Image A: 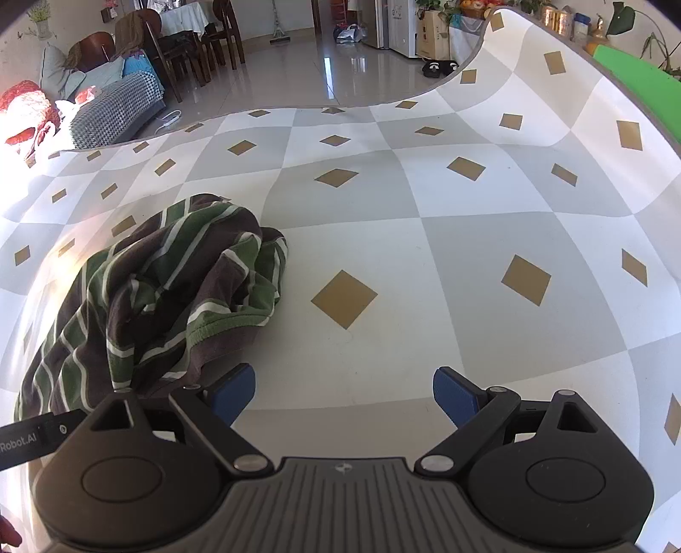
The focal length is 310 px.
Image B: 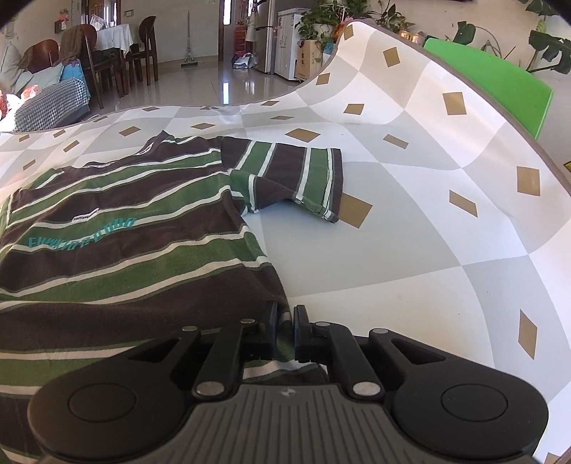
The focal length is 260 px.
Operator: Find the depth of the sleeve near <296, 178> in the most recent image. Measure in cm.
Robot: 29.4 cm
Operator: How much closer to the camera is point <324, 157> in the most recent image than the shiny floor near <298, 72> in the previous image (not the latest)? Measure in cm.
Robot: 160.2 cm
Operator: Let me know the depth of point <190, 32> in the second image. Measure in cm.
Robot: 310.4 cm
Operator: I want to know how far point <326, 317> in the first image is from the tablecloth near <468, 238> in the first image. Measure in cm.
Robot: 16.6 cm
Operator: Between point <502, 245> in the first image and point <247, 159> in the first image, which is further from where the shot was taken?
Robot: Point <247, 159> in the first image
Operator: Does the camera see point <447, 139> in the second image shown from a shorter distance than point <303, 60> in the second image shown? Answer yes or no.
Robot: Yes
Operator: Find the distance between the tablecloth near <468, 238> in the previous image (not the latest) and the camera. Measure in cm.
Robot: 30.3 cm
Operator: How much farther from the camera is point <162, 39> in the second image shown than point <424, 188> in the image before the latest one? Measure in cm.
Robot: 262.2 cm
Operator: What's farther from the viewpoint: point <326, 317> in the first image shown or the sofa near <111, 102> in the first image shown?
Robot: The sofa near <111, 102> in the first image shown
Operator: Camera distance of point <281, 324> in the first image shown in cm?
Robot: 26.5 cm
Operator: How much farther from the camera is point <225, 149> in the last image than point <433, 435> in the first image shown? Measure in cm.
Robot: 13.0 cm
